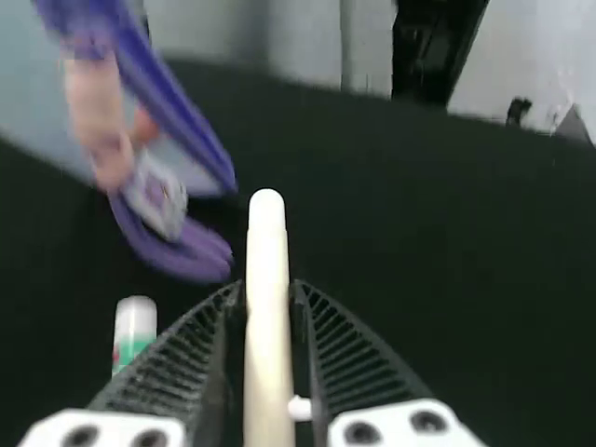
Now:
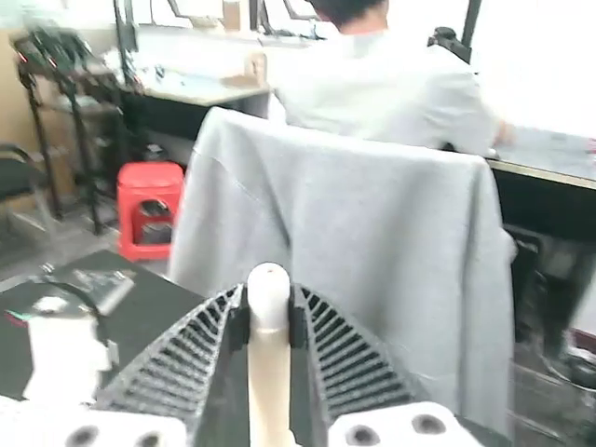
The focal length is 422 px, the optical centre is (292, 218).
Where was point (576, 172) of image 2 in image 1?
out of view
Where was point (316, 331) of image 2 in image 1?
on the gripper
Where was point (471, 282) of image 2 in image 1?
out of view
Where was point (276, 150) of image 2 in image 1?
out of view
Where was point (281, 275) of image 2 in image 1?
moved
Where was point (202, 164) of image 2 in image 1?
out of view
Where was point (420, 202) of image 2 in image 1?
out of view
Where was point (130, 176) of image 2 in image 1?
out of view
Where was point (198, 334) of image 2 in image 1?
on the gripper
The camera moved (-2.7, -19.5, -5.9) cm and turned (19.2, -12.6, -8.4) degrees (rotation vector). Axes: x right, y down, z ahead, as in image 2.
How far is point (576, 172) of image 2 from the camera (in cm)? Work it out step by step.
Same point in image 1: out of view, so can't triangulate
Depth by eye ≈ 108.1 cm
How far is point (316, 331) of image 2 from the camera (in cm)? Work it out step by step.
Same point in image 1: it moves with the camera, so can't triangulate
Depth by eye ≈ 10.9 cm
